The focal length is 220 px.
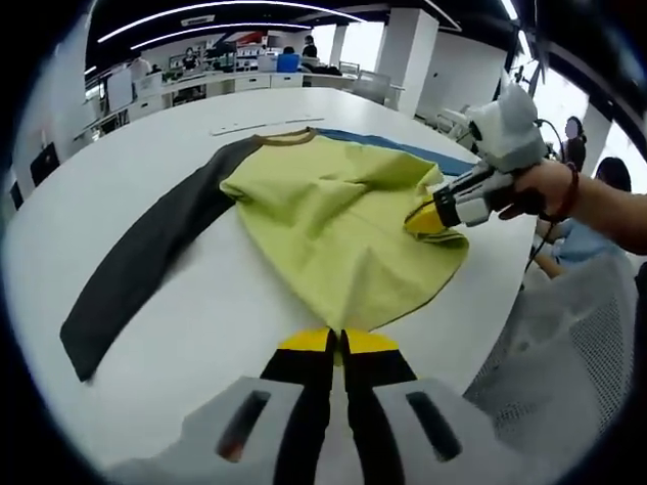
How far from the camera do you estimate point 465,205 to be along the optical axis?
16.9cm

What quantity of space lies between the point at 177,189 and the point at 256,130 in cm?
24.8

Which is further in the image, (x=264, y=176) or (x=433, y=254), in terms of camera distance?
(x=264, y=176)

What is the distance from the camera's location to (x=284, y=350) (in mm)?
91

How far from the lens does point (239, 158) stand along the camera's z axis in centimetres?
31.1

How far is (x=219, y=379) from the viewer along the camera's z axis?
0.120 meters

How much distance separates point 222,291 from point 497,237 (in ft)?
1.247

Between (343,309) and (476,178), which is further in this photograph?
(476,178)

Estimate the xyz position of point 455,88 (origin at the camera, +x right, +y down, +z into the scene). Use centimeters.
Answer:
(287.5, -342.0, 319.6)

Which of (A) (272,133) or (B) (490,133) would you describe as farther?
(A) (272,133)

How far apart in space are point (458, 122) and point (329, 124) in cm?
204.6

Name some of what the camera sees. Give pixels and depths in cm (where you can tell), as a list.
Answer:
- mesh chair (569,355)
- long dark grey sleeve (151,258): 16.8 cm
- white table (202,334): 14.1 cm
- brown collar (287,137): 38.5 cm
- blue sleeve (407,150)
- yellow-green shirt (340,217): 23.6 cm

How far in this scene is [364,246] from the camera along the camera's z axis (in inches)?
7.85

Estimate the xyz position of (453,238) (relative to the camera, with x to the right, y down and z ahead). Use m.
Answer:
(0.161, -0.004, 0.235)

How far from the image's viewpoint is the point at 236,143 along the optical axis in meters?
0.338

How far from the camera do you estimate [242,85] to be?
65.52 inches

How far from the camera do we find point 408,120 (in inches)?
27.08

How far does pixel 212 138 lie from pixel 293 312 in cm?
40.8
